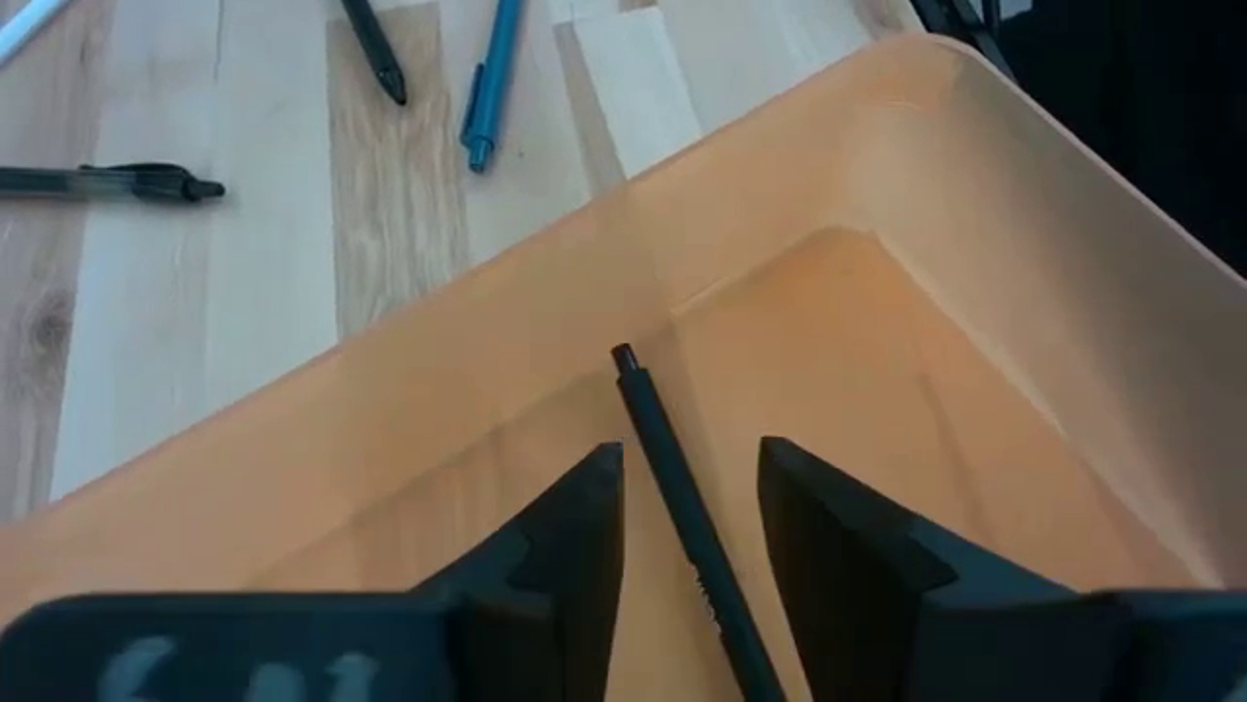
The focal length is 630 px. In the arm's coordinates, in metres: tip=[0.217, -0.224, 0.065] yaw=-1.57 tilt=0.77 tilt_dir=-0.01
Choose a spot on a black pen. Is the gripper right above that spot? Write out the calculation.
Black pen: pixel (663, 468)
Where the gripper would land: (664, 533)
Error right in the image: about 0.000 m
Error up in the image: about 0.017 m
Image right, in the arm's axes = (cos(yaw), sin(yaw)) = (cos(-1.57), sin(-1.57)) = (0.001, -1.000)
Image up, in the arm's axes = (-sin(yaw), cos(yaw)) = (1.000, 0.001)
Move = error right * image right + error up * image up = 0.000 * (0.001, -1.000) + 0.017 * (1.000, 0.001) = (0.017, 0.000) m
Goal = tip + move = (0.217, -0.224) + (0.017, 0.000) = (0.234, -0.224) m
Distance to move = sqrt(0.017^2 + 0.000^2) = 0.017 m
Lined up (within 0.02 m)? 0.017 < 0.02, so yes
